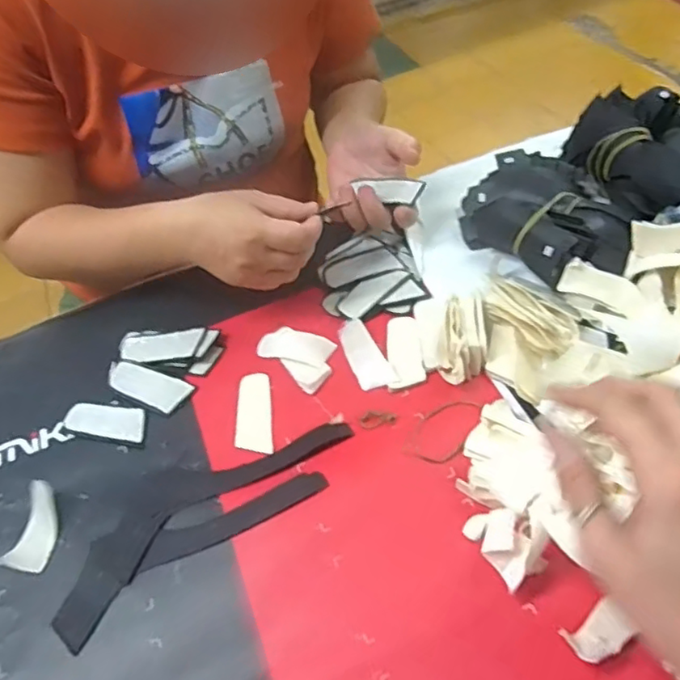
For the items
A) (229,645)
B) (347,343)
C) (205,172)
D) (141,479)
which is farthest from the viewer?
(205,172)

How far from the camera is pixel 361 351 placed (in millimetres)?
506

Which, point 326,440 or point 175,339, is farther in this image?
point 175,339

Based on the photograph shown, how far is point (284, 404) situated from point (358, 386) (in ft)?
0.198

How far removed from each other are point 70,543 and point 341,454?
19.9cm

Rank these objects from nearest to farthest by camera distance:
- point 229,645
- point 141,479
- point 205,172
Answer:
point 229,645, point 141,479, point 205,172

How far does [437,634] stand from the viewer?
39.1 cm

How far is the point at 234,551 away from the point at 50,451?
0.583 ft

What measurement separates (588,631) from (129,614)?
277 mm

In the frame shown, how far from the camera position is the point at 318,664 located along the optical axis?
38.7cm

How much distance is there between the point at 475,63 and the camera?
2.047m

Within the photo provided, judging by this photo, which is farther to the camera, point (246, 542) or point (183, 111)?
point (183, 111)

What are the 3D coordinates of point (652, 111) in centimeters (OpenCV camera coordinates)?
(27.6, -20.4, 53.5)

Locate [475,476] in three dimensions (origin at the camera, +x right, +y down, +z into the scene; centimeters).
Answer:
(8.8, 8.8, 42.2)

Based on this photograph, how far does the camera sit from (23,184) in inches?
21.53

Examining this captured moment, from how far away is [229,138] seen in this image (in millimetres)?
576

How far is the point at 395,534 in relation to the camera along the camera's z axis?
1.401 ft

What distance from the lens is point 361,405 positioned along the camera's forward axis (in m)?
0.482

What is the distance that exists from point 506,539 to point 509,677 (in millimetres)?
72

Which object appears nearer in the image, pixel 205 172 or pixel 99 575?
pixel 99 575

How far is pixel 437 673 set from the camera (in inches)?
14.93

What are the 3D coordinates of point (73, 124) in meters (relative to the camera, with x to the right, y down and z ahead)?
(-0.237, -0.191, 0.514)

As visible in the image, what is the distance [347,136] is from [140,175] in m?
0.202
